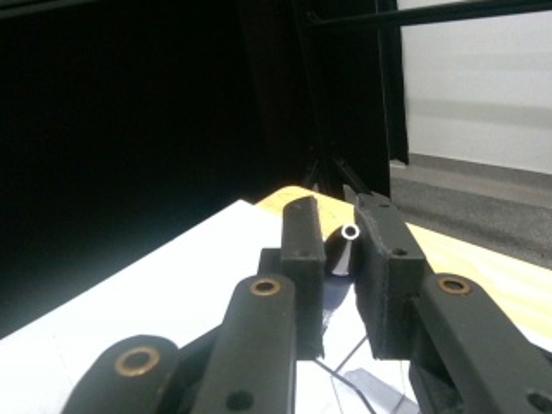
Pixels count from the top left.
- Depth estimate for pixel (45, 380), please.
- 38.0 centimeters.
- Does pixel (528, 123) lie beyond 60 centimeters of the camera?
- Yes.
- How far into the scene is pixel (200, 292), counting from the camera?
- 43.2 centimeters.
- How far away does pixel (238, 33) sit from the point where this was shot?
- 125.4 centimeters.
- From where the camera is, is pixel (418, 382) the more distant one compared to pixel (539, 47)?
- No.
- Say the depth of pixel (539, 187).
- 139.9 centimeters.
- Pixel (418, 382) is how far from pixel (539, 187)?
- 167.1 centimeters.
